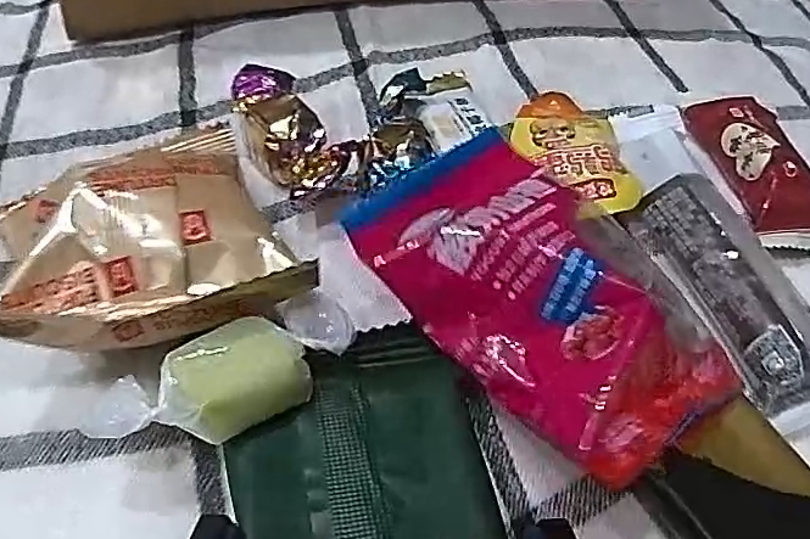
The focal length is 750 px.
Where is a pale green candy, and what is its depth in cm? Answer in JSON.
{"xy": [232, 379], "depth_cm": 13.3}
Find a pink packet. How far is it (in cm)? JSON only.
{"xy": [537, 299], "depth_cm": 13.5}
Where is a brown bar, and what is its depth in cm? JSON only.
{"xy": [732, 287], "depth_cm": 16.6}
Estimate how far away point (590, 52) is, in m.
0.25
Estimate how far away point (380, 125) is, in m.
0.20
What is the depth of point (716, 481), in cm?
13.7
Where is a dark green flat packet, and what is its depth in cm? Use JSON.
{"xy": [366, 494], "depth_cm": 12.4}
